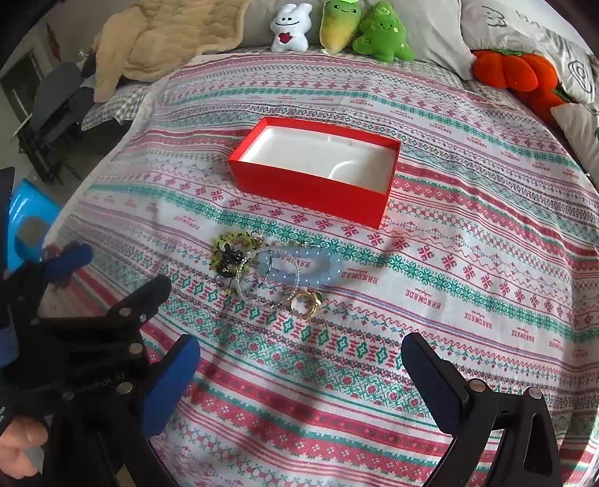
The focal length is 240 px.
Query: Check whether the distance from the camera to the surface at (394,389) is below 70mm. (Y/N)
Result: N
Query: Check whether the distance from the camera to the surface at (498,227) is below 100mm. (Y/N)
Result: N
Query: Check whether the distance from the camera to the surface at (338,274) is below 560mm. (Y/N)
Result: Y
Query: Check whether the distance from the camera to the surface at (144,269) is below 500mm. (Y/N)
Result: Y
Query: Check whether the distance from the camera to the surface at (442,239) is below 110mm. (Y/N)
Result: N
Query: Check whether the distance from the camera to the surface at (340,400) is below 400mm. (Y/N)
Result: Y
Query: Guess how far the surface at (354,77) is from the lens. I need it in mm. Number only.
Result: 380
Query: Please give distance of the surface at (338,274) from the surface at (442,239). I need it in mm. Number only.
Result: 124
